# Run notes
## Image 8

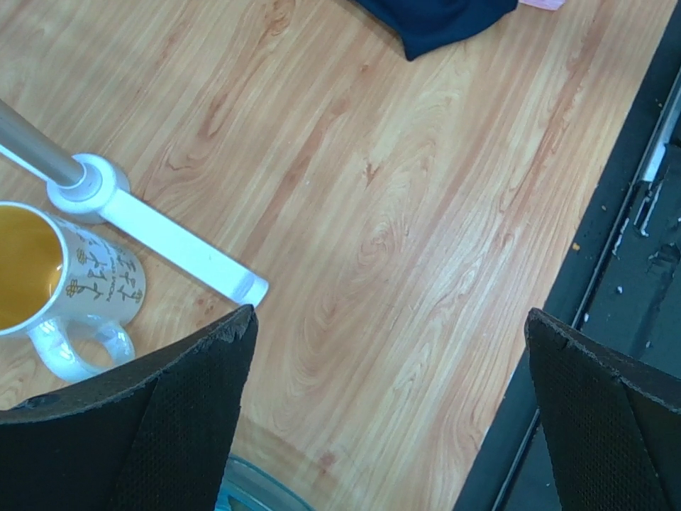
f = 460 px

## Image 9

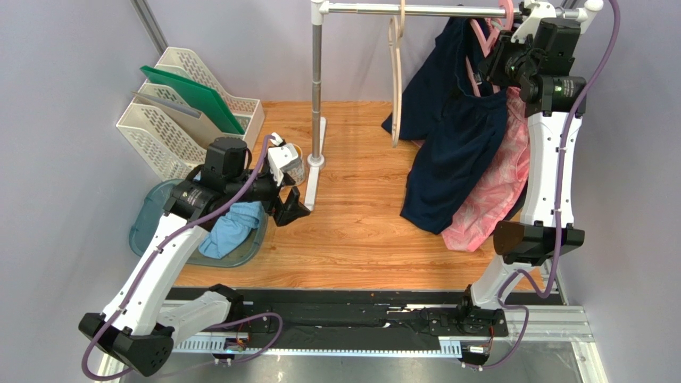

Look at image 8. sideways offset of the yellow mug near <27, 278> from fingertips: left: 11 inches
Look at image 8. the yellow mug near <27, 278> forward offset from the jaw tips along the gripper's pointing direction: 5 inches
